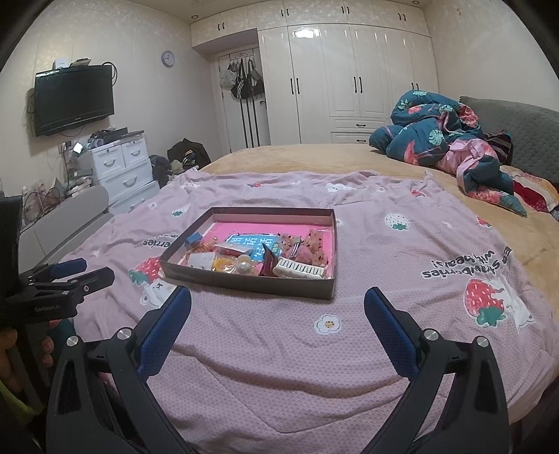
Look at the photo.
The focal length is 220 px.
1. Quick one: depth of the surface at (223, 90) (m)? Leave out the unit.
2.946
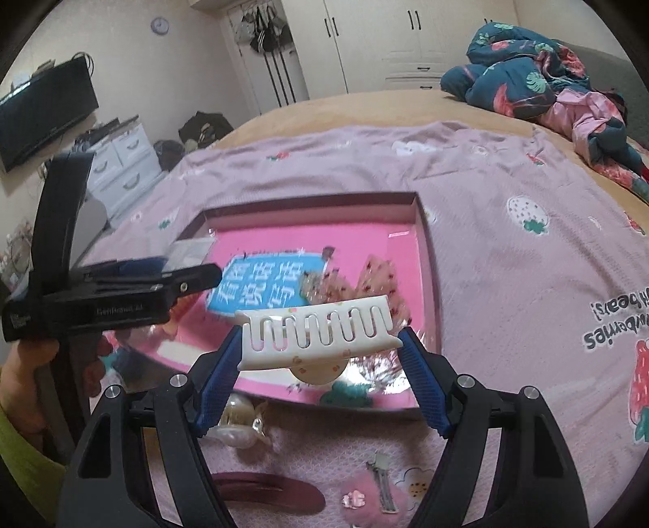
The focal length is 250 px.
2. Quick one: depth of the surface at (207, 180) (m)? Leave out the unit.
0.513
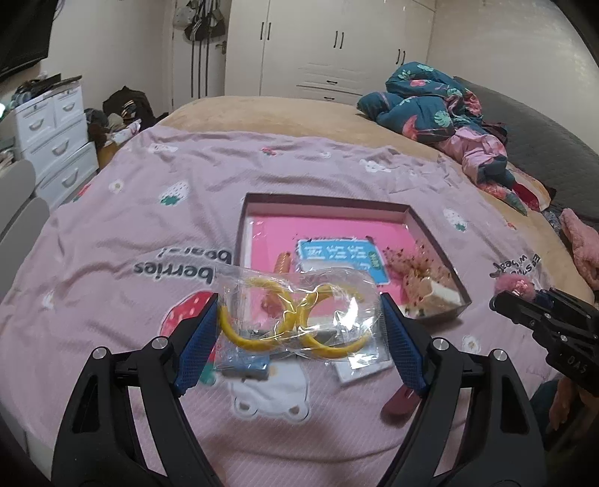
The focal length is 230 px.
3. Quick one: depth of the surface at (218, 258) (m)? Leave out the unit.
0.287
